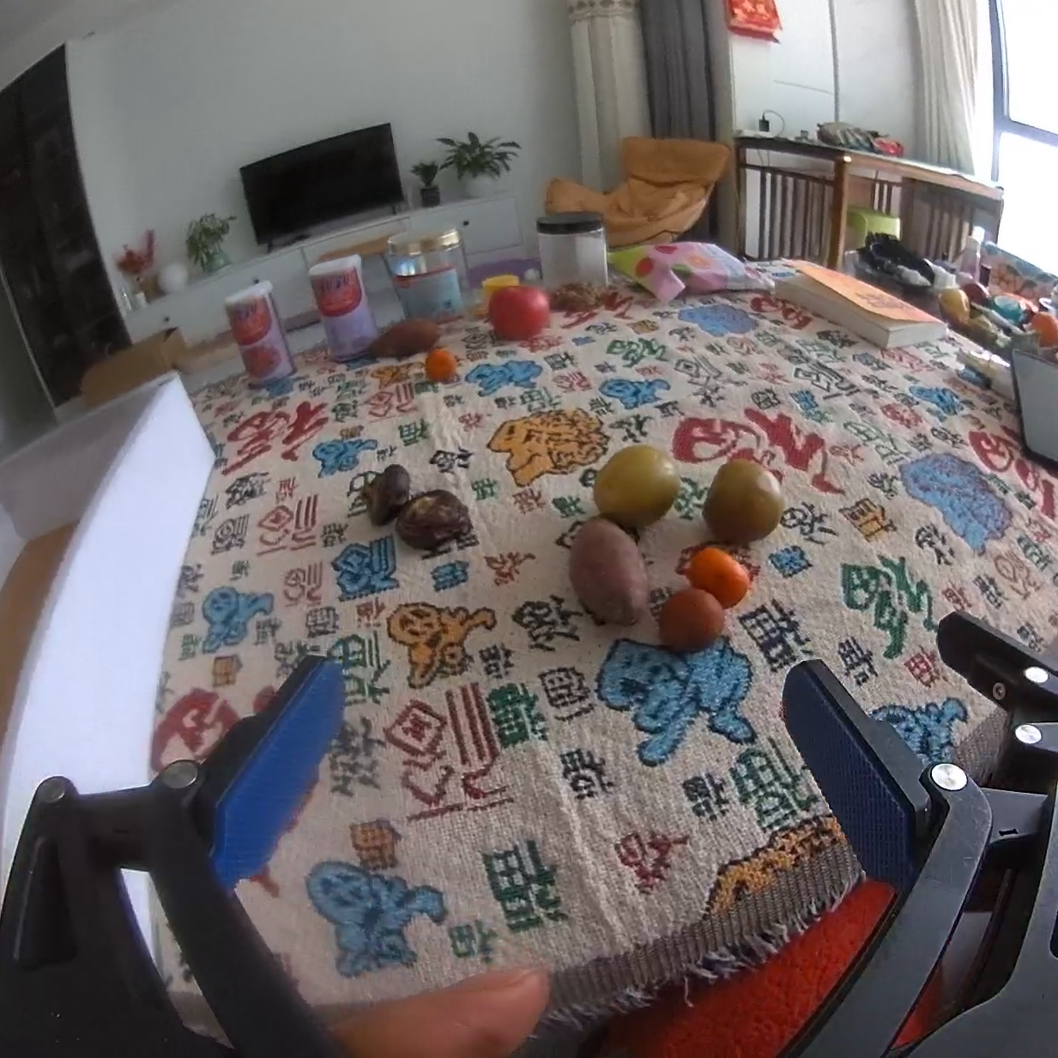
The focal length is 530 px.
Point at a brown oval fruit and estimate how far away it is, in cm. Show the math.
Position in the image: (693, 618)
Edges: (658, 620), (724, 620)
Size in the image = 724 - 658 = 66 px
Real size ≈ 3.2 cm
Distance from the camera = focal length · real size / size in the image = 530 · 3.2 / 66 = 25.7 cm
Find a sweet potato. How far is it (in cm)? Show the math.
Position in the image: (607, 571)
Edges: (569, 571), (645, 571)
Size in the image = 645 - 569 = 76 px
Real size ≈ 3.9 cm
Distance from the camera = focal length · real size / size in the image = 530 · 3.9 / 76 = 27.2 cm
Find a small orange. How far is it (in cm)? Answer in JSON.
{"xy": [712, 571], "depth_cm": 25.6}
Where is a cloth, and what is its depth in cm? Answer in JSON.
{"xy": [535, 784], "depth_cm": 20.7}
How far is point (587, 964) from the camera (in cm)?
14.5
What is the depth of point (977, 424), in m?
0.380
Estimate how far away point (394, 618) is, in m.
0.286
